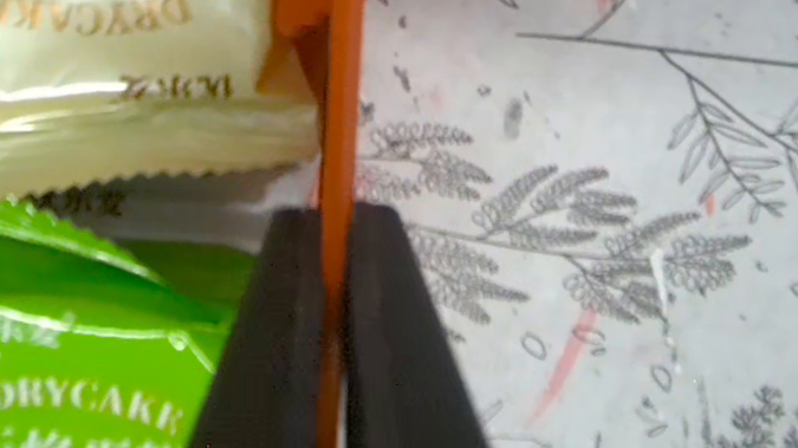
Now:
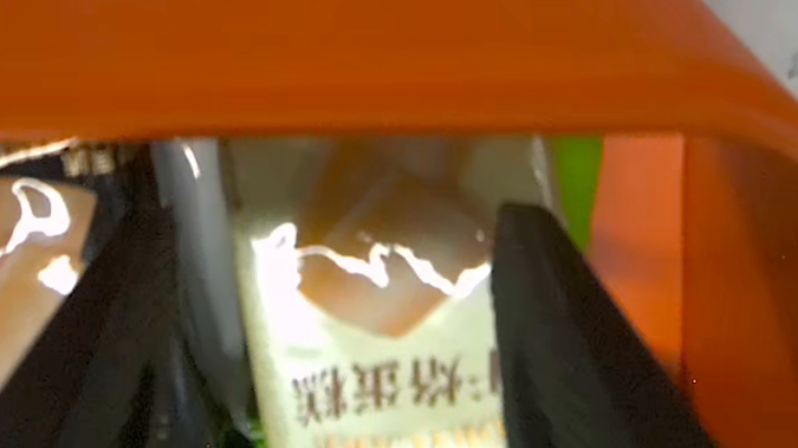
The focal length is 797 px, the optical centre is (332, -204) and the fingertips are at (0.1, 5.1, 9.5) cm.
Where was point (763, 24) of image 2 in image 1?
[646, 96]
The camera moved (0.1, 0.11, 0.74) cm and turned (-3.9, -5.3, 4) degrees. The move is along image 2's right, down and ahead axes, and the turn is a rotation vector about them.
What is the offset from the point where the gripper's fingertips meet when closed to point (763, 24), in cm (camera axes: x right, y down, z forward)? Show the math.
Same point in image 1: (646, 96)
Lens distortion: small
With the camera's turn undone = (646, 96) rotated by (3.9, 5.3, -4) degrees = (745, 21)
Parallax in x = 745 − 763 = -18 px
Pixels from centre = 745 − 332 = 413 px
Depth = (focal length × move right − pixels from centre × move ahead) ÷ parallax = (797 × 0.1 − 413 × 0.74) ÷ (-18) = (79.7 − 305.62) ÷ (-18) = -225.92 ÷ (-18) = 12.6 cm
Right of the camera ≈ 6.8 cm
Down from the camera ≈ 3.4 cm
Offset = (right, down, depth) − fingertips = (6.8, 3.4, 12.6) − (0.1, 5.1, 9.5) = (6.7, -1.7, 3.1) cm
Would the fingertips close on that exact spot? no
